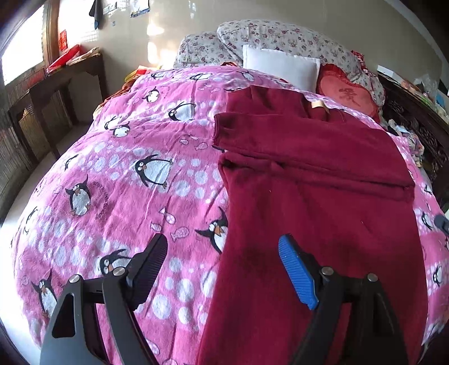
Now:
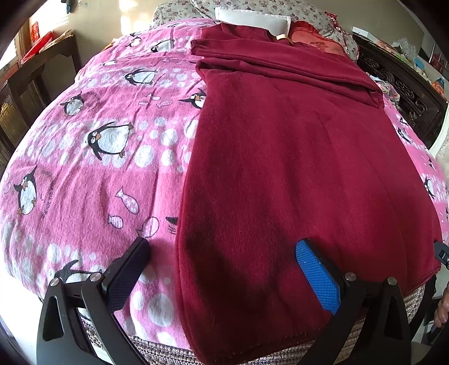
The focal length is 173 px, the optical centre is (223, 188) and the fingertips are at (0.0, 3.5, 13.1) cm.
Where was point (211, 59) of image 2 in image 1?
[237, 156]
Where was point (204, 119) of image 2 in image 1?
[223, 272]
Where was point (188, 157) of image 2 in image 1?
[204, 318]
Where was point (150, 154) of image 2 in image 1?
[167, 308]
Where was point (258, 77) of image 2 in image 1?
[290, 188]
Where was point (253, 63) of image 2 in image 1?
[286, 163]
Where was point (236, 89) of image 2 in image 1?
[263, 218]
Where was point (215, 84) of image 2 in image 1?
[239, 210]
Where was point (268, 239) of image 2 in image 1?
out of view
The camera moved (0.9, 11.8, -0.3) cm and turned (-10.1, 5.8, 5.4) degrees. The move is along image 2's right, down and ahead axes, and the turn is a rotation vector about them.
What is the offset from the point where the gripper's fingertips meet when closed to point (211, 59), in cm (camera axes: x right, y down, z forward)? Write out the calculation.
In image 1: (237, 156)
Lens distortion: too large to triangulate
Depth ~ 20.8 cm
Right of the camera ~ -1.8 cm
Down from the camera ~ -19.7 cm
Offset = (right, down, depth) - fingertips = (-1.8, -19.7, 20.8) - (0.0, 3.5, 13.1) = (-1.8, -23.2, 7.7) cm
Between the fingers? no
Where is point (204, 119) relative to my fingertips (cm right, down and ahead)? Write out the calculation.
In image 1: (223, 272)
Lens distortion: too large to triangulate
Depth ~ 14.6 cm
Right of the camera ~ -1.6 cm
Down from the camera ~ -6.2 cm
Offset = (right, down, depth) - fingertips = (-1.6, -6.2, 14.6) - (0.0, 3.5, 13.1) = (-1.6, -9.7, 1.5) cm
Between the fingers? no
